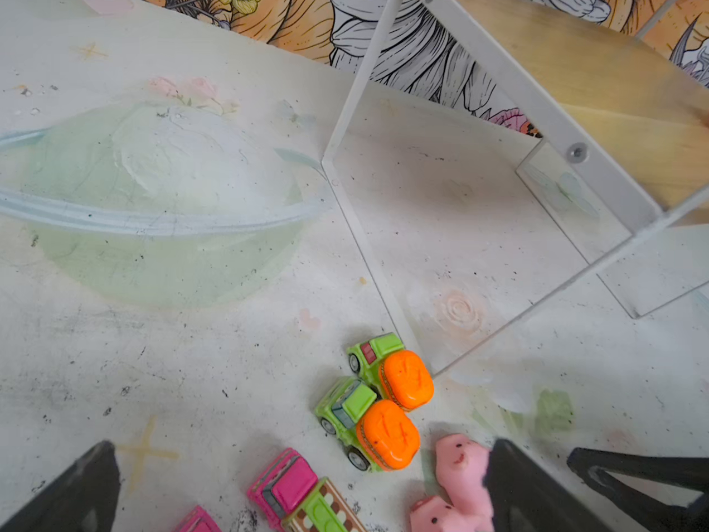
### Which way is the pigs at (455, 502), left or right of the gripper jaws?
Right.

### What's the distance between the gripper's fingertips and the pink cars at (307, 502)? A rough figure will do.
8 centimeters.

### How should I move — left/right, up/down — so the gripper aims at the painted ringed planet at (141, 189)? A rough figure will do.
Left: 11 centimeters, up: 0 centimeters.

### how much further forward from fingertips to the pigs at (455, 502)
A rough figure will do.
6 centimeters.

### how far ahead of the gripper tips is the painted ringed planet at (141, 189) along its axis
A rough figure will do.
20 centimeters.

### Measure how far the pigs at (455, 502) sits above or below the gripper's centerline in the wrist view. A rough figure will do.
Down: 12 centimeters.

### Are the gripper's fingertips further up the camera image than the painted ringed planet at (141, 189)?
No.

